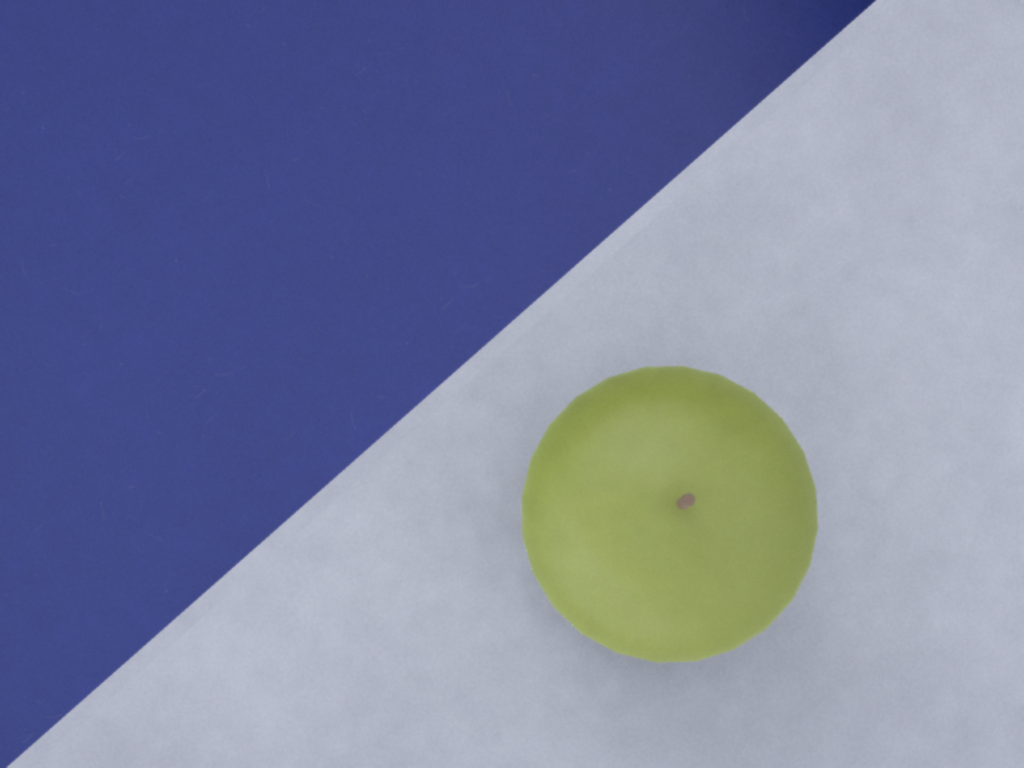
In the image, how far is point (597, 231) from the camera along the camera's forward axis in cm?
100.1

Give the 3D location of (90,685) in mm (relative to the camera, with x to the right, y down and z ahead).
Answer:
(-264, 189, 957)

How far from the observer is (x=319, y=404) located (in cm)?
98.4

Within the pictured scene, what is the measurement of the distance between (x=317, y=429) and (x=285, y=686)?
24.91 inches

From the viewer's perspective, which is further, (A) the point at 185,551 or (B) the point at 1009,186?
(A) the point at 185,551

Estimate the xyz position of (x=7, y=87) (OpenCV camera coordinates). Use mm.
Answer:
(-336, -197, 1016)

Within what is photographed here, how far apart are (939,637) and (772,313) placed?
85 millimetres

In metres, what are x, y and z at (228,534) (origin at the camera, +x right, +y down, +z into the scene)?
(-0.180, 0.096, 0.971)

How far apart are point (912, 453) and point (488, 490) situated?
10.1 cm

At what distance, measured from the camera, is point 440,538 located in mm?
359

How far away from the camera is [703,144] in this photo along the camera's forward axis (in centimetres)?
101.0

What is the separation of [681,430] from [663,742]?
3.41 inches

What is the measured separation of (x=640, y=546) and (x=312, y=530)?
9.3 cm

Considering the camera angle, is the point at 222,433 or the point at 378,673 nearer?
the point at 378,673

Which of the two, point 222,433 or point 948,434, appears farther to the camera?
point 222,433

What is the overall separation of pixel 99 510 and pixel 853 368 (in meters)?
0.704

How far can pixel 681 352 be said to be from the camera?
366 mm

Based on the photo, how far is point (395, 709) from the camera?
35.3 cm

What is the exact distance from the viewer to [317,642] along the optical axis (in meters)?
0.356

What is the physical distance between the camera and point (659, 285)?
14.50 inches

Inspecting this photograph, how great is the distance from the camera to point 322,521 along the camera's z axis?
0.360 m
